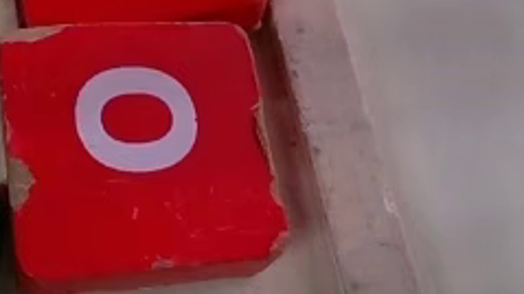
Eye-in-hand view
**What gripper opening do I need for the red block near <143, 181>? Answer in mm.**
28

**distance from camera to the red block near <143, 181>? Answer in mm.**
95

